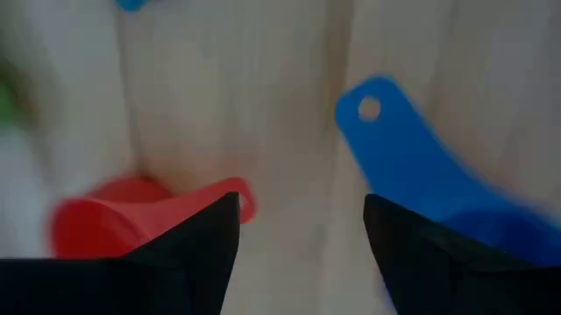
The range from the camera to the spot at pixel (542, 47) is 13.8 cm.
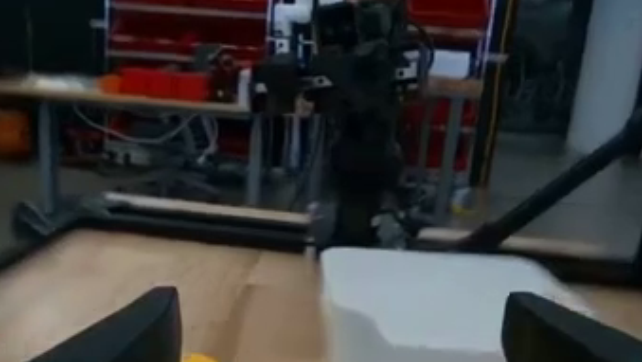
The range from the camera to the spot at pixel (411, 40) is 57.2 cm.
